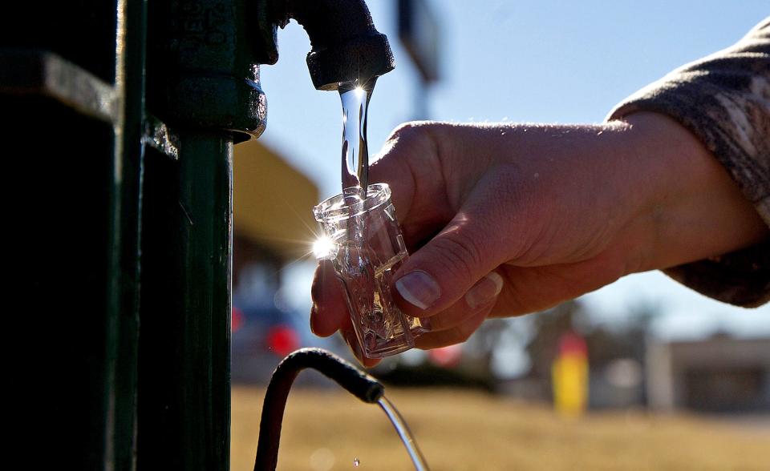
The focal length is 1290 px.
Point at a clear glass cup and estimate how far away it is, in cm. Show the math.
Pixel: (369, 267)
Edges: (348, 188), (391, 353)
Size in pixels = √((391 - 348)² + (353 - 188)²) = 171 px
Physical size ≈ 6.3 cm
Distance from the camera = focal length × physical size / size in pixels = 1290 × 6.3 / 171 = 47.5 cm
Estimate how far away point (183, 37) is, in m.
0.409
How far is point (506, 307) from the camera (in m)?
0.604
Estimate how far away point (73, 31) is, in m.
0.342
